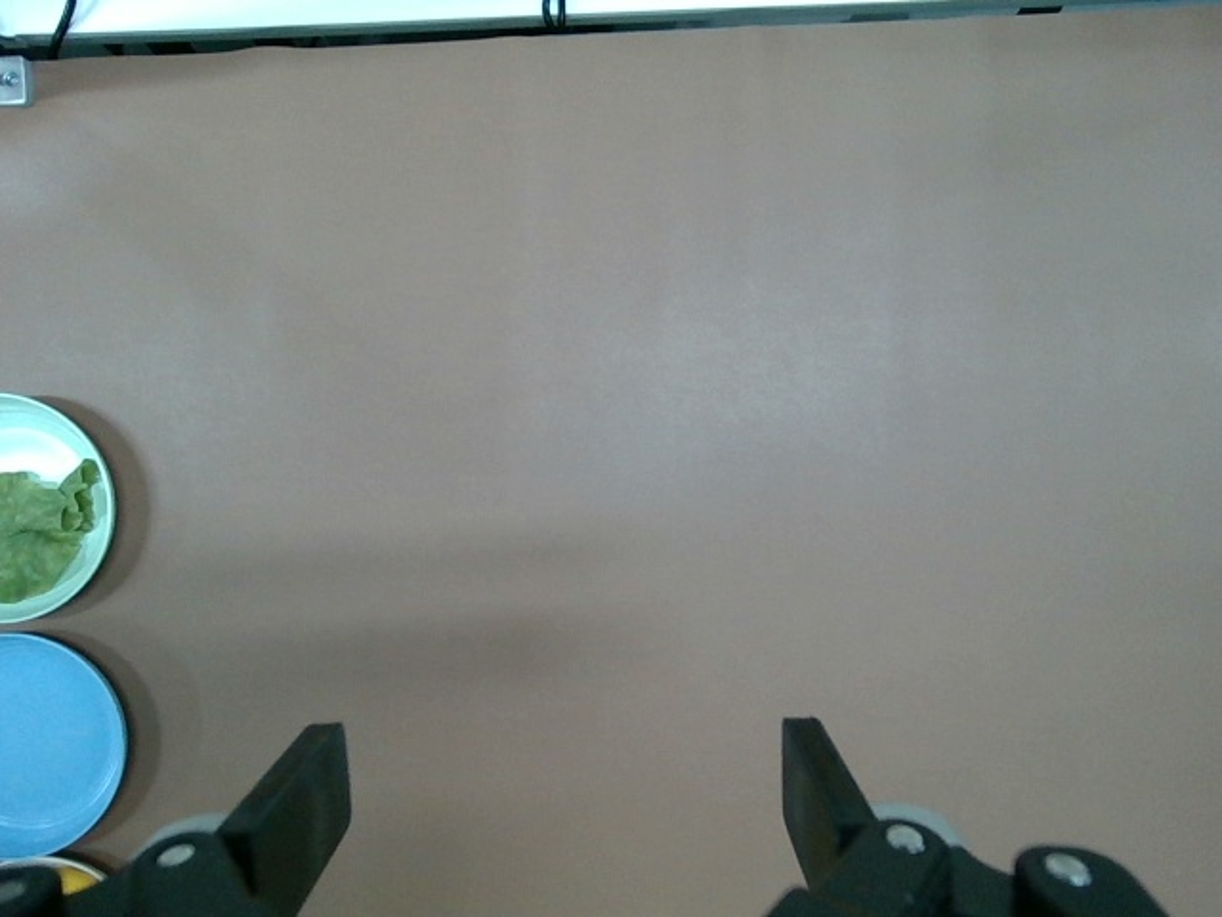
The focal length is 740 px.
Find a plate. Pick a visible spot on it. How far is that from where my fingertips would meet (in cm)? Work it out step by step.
Where the fingertips would meet: pixel (567, 730), depth ≈ 16.4 cm
Plate: pixel (62, 711), depth ≈ 61.5 cm
Forward = object depth − fingertip depth = 61.5 − 16.4 = 45.1 cm
Right of the fingertips ≈ -45.4 cm
Down from the fingertips ≈ 15.0 cm
Total distance = √(forward² + right² + down²) = √(45.1² + (-45.4)² + 15.0²) = 65.7 cm
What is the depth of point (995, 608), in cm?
63.3
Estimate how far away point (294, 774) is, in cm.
12.6
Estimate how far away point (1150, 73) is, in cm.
61.7
